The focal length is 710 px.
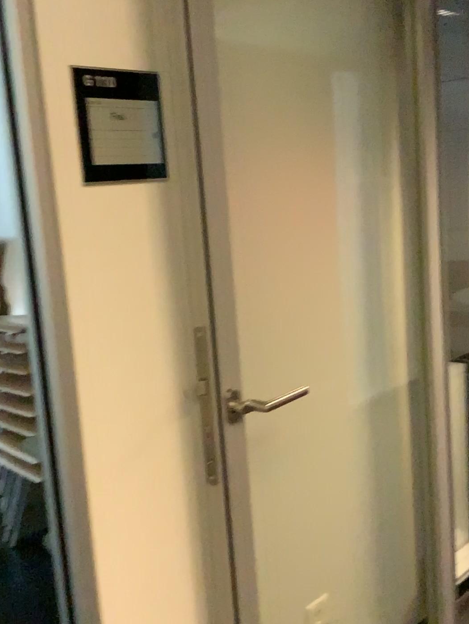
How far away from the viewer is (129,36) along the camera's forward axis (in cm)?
135

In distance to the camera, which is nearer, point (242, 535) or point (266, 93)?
point (242, 535)

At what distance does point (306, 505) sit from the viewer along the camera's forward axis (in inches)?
74.6

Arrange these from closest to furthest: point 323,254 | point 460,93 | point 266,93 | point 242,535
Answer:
point 242,535 → point 266,93 → point 323,254 → point 460,93

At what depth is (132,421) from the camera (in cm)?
147

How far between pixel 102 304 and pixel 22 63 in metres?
0.46

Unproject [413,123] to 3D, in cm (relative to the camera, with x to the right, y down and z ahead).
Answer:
(49, -51, 192)

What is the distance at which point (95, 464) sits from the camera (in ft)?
4.63

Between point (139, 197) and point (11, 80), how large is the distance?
1.05ft

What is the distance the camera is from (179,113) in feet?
4.30

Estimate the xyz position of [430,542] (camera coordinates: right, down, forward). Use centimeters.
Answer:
(64, 75, 234)

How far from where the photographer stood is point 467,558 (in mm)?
2639

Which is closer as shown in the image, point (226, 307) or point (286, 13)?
point (226, 307)

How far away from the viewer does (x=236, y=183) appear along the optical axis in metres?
1.62

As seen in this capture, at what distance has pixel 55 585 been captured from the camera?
1.47 metres

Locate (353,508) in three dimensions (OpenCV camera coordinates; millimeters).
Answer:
(339, 559, 2046)

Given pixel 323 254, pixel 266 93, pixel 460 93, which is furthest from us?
pixel 460 93

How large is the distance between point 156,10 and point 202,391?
725mm

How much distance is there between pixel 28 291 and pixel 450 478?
1.87m

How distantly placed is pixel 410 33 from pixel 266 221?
0.66 metres

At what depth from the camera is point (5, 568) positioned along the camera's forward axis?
116 inches

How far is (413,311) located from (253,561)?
87 centimetres
